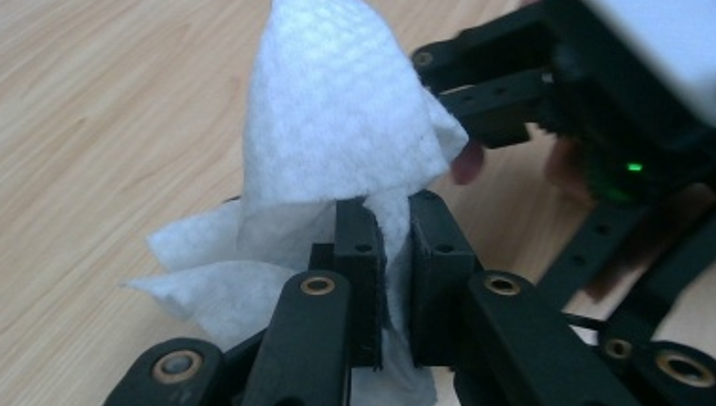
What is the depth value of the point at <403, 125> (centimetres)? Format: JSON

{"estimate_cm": 9.3}

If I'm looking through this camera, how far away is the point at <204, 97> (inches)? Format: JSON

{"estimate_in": 10.0}

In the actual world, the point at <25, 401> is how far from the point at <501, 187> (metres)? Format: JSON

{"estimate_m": 0.249}

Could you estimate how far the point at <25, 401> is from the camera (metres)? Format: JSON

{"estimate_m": 0.169}

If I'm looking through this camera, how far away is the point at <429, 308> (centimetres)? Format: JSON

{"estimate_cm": 7.8}

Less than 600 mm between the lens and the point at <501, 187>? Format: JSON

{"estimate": true}

